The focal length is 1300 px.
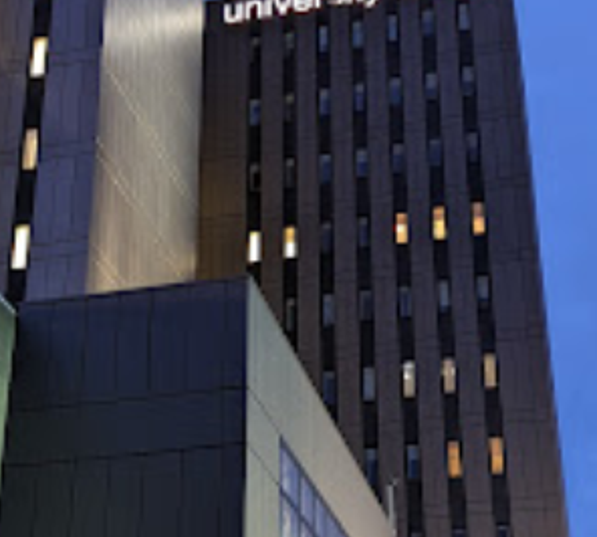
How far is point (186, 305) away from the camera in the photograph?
882 inches

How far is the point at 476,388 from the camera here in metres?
64.9

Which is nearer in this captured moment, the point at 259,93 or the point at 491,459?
the point at 491,459

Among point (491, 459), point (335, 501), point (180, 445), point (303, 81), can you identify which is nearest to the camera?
point (180, 445)

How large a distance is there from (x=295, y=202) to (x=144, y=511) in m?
52.2

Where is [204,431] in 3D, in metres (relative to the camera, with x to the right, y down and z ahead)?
(-1.53, 2.65, 21.23)

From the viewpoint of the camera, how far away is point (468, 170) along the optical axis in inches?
2755

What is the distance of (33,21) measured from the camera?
35.4 meters

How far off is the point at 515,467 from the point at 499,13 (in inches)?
1027

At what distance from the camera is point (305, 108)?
245ft

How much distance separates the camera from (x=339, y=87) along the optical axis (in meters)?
74.5

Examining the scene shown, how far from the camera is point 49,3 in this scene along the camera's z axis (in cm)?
3562

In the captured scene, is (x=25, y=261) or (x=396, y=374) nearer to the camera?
(x=25, y=261)

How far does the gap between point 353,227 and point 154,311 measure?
48.8 meters

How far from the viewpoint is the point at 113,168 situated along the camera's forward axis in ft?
113

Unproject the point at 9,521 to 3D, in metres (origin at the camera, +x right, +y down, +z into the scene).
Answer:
(-4.76, 4.16, 21.28)

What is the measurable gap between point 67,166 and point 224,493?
14723 millimetres

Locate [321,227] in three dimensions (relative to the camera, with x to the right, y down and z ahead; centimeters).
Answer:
(127, -227, 7143)

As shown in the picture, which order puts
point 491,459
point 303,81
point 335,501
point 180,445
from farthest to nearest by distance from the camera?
point 303,81 > point 491,459 > point 335,501 > point 180,445

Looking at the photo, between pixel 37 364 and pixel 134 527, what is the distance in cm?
367

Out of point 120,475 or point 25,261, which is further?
point 25,261

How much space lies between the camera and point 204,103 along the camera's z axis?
76285 mm

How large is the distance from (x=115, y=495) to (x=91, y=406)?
1709mm
